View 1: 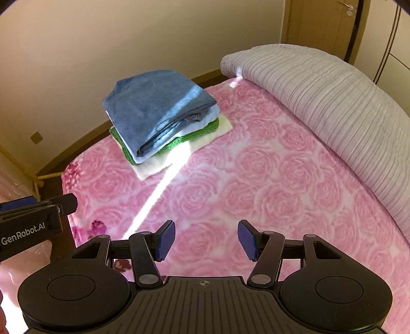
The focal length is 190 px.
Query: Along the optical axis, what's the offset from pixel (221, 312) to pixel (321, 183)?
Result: 44.6cm.
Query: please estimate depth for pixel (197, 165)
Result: 54.7cm.
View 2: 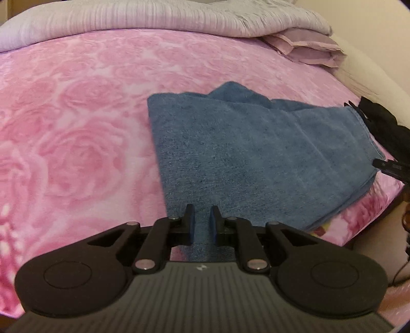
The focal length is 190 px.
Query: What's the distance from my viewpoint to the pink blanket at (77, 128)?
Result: 21.0cm.
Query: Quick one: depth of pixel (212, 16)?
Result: 62.7cm.
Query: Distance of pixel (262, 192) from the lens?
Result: 18.6cm.
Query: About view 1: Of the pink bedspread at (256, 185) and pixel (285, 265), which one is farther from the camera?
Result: The pink bedspread at (256, 185).
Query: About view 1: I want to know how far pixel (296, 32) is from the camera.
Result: 154.8cm.
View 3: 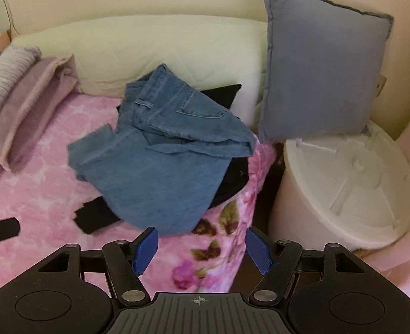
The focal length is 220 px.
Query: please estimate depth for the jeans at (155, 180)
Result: 46.2cm.
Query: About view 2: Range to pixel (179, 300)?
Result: 4.4cm.
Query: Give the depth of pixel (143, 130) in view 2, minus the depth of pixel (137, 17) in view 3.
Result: -37.8cm.
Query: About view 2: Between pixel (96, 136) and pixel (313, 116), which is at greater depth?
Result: Pixel (313, 116).
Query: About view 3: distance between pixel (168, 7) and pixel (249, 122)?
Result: 50.3cm.
